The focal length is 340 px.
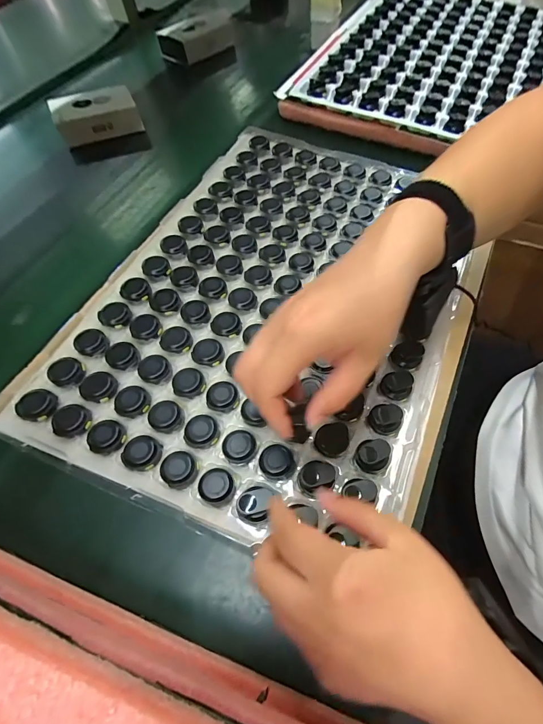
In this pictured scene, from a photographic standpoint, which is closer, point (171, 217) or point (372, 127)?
point (171, 217)

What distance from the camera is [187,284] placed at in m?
0.400

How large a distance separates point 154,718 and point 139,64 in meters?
1.041

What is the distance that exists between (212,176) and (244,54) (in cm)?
46.6

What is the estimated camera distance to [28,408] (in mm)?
327

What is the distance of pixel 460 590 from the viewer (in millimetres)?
152

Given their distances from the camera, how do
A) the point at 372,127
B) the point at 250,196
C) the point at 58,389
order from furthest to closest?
1. the point at 372,127
2. the point at 250,196
3. the point at 58,389

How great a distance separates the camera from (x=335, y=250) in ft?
1.382

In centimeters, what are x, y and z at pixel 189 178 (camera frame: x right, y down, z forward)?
(-12.0, -27.7, 60.0)

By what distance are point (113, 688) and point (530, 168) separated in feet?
1.294

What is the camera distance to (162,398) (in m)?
0.327

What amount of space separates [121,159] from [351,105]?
357 mm

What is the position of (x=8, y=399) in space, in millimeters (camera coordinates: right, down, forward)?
(-234, 40, 338)

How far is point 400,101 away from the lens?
1.742 feet

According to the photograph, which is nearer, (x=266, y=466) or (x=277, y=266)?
(x=266, y=466)

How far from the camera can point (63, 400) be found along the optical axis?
13.06 inches

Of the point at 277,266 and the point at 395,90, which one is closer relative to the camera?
the point at 277,266

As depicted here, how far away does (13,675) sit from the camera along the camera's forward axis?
12.2cm

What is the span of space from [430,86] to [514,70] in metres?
0.141

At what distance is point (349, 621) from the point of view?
14.0 cm

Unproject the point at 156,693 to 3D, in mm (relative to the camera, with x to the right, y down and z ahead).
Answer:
(-46, 136, 128)

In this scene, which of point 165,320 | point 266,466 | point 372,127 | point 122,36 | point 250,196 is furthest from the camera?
point 122,36

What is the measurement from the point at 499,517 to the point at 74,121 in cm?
77.4
